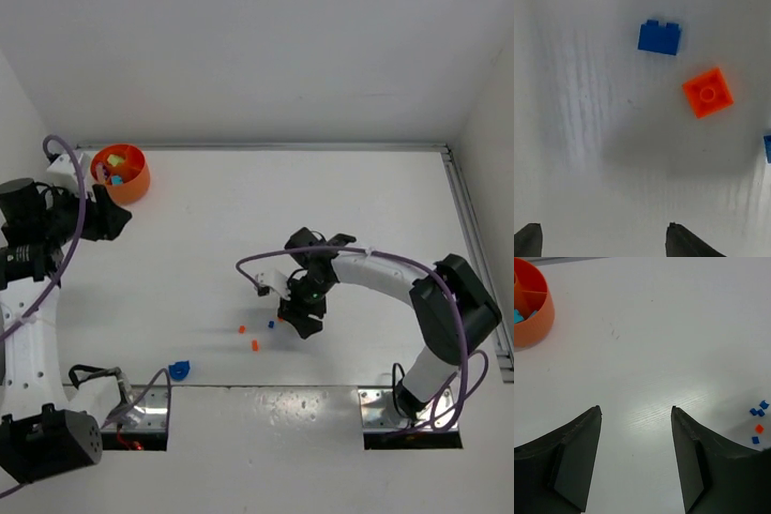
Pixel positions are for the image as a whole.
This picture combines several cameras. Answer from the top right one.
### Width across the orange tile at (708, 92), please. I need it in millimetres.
16 millimetres.

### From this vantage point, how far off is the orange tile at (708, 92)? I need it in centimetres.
14.9 centimetres.

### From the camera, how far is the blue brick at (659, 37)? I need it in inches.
5.6 inches.

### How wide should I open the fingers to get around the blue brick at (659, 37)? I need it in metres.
0.016 metres.

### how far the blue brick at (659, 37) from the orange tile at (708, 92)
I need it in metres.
0.030 metres.

